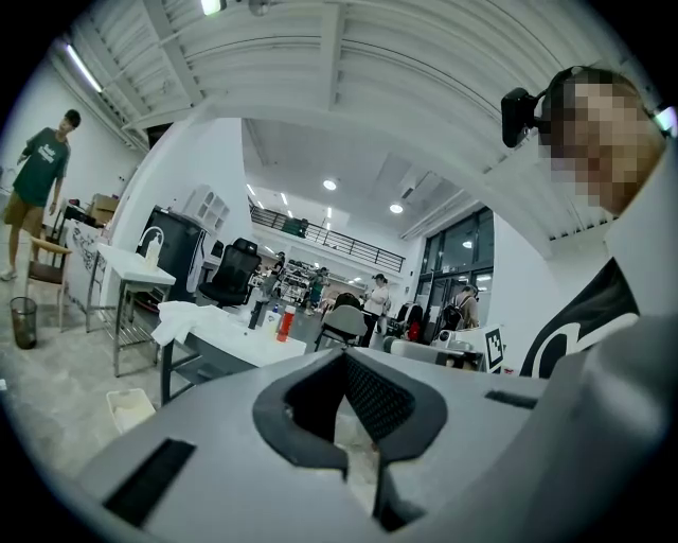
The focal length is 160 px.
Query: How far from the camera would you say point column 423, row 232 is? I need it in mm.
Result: It's roughly 6186 mm from the lens.
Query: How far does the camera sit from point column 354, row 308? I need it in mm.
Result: I'd say 1593 mm.
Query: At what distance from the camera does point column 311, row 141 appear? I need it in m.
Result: The camera is 4.74 m from point column 311, row 141.
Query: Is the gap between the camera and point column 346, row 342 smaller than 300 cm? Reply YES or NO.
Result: YES
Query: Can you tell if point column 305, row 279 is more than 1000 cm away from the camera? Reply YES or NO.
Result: NO
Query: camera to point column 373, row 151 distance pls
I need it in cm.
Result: That's 457 cm.
